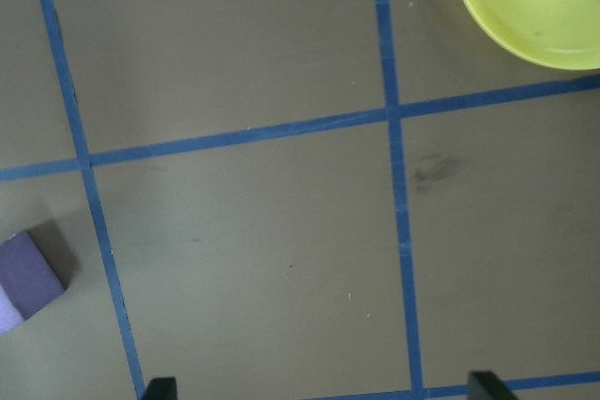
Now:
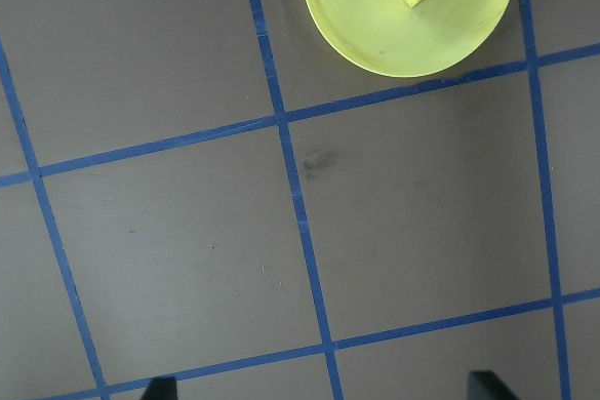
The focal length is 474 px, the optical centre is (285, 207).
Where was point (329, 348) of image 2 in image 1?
[419, 395]
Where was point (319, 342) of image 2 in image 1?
[408, 387]
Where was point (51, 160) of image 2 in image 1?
[105, 147]
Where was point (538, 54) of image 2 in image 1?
out of view
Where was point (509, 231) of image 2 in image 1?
out of view
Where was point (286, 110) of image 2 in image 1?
[401, 102]
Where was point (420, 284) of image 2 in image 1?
[544, 330]
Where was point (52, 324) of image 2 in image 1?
[94, 338]
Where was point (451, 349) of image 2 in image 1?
out of view
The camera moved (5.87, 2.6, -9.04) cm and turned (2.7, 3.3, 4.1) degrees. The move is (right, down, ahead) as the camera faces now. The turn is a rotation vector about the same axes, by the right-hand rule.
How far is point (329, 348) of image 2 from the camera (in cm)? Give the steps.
In image 1: (419, 395)
Lens distortion: small
Corrected for the turn = (419, 395) rotated by (-2.7, -3.3, -4.1) degrees = (406, 409)
Shift in x = 406 − 329 = 77 px
Pixels from centre = 406 − 285 = 121 px
Depth = (focal length × move right − pixels from centre × move ahead) / shift = (474 × 5.87 − 121 × (-9.04)) / 77 = (2782.38 − (-1093.84)) / 77 = 3876.22 / 77 = 50.3 cm
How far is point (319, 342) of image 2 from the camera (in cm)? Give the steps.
In image 1: (408, 387)
Lens distortion: small
Corrected for the turn = (408, 387) rotated by (-2.7, -3.3, -4.1) degrees = (395, 402)
Shift in x = 395 − 319 = 76 px
Pixels from centre = 395 − 285 = 110 px
Depth = (focal length × move right − pixels from centre × move ahead) / shift = (474 × 5.87 − 110 × (-9.04)) / 76 = (2782.38 − (-994.4)) / 76 = 3776.78 / 76 = 49.7 cm
